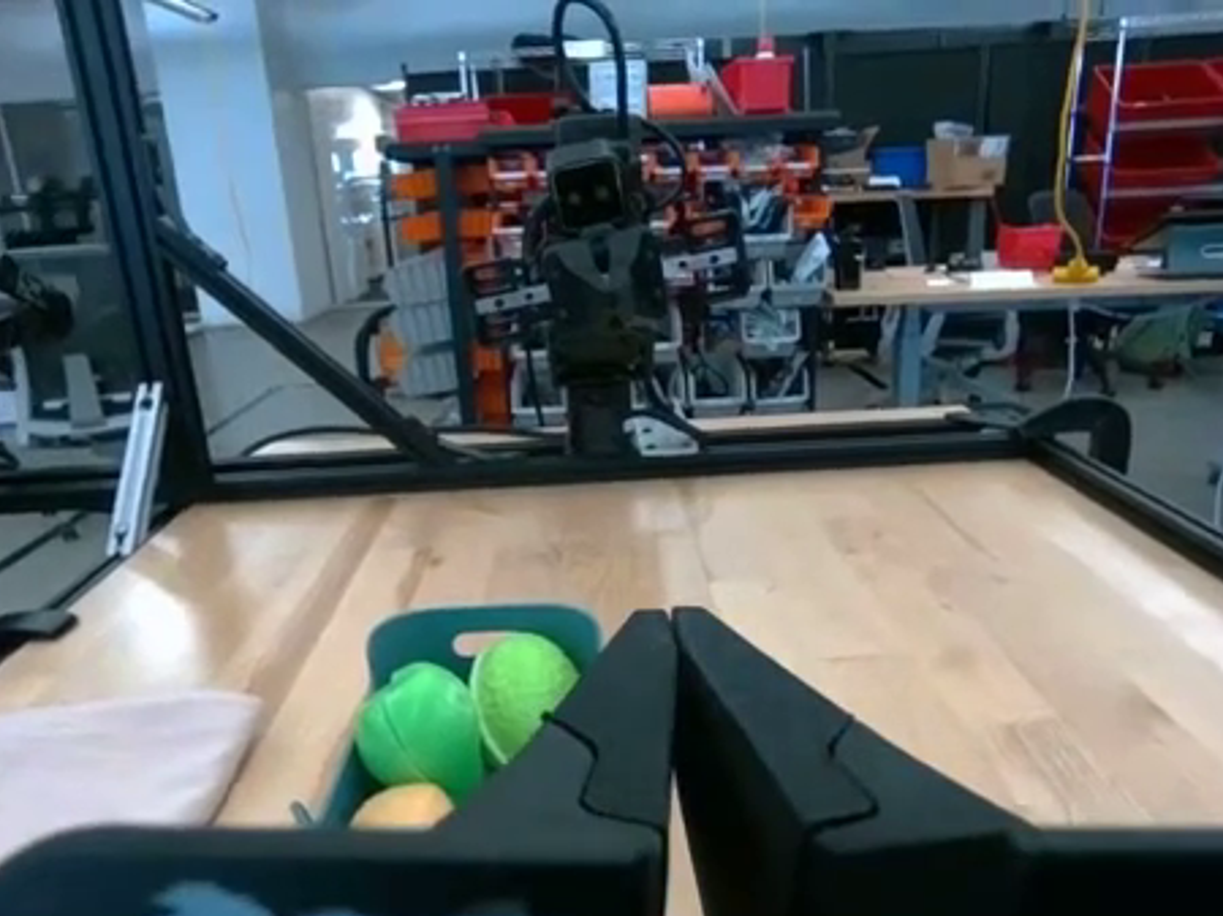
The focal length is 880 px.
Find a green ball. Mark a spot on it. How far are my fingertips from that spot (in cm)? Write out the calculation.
Where the fingertips would meet: at (664, 641), depth ≈ 10.9 cm
Green ball: at (417, 735), depth ≈ 32.8 cm
Forward = object depth - fingertip depth = 32.8 - 10.9 = 21.9 cm
Right of the fingertips ≈ -7.1 cm
Down from the fingertips ≈ 7.3 cm
Total distance = sqrt(forward^2 + right^2 + down^2) = sqrt(21.9^2 + (-7.1)^2 + 7.3^2) = 24.2 cm
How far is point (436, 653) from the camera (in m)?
0.39
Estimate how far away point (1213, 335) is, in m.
3.76
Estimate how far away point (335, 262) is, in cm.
487.6
